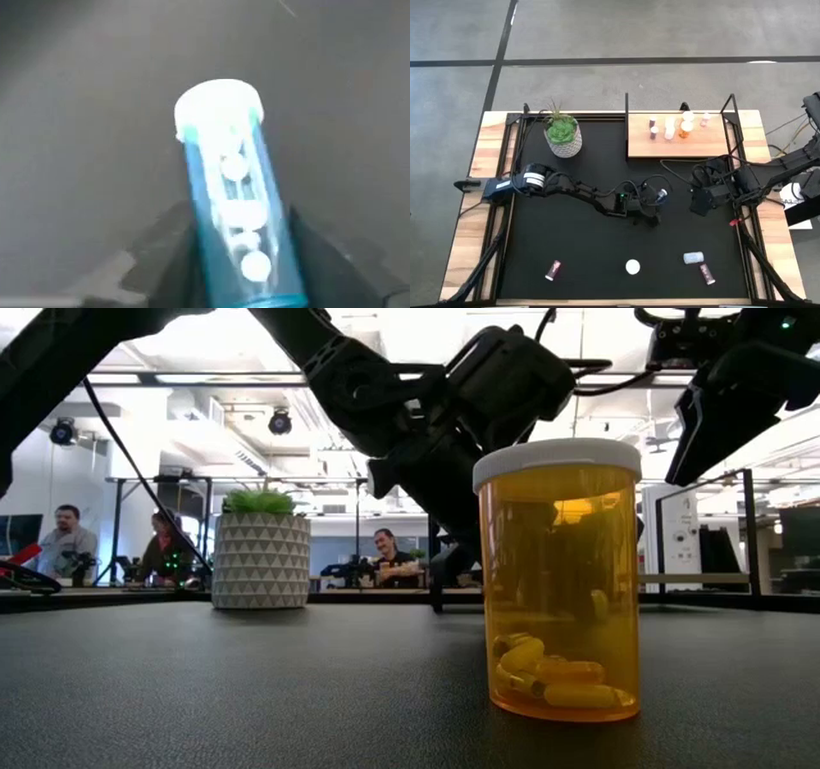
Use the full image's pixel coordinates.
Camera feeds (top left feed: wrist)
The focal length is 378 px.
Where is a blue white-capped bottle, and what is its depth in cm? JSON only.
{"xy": [233, 213], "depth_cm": 9.3}
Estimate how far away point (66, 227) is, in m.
0.109
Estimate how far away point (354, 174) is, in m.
0.118
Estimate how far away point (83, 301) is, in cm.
3.5
